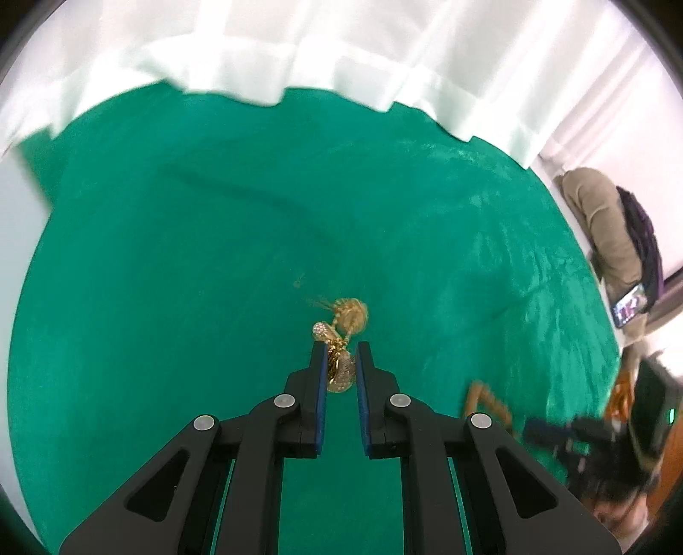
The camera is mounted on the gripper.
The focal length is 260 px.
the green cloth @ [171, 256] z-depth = 16.3 cm
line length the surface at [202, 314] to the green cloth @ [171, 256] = 5.2 cm
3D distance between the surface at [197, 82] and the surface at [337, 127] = 21.4 cm
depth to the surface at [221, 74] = 24.3 cm
